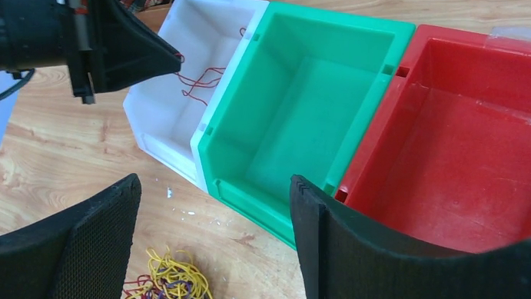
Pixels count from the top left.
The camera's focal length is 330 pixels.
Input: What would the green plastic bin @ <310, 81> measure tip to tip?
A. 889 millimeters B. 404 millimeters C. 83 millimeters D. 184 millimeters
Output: D.
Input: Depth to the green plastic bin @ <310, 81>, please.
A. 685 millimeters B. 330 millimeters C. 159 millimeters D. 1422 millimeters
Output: B.
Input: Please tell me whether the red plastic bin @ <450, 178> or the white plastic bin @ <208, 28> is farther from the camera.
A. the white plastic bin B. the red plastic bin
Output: A.
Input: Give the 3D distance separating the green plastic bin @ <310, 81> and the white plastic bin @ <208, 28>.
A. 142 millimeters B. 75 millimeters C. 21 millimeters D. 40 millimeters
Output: A.
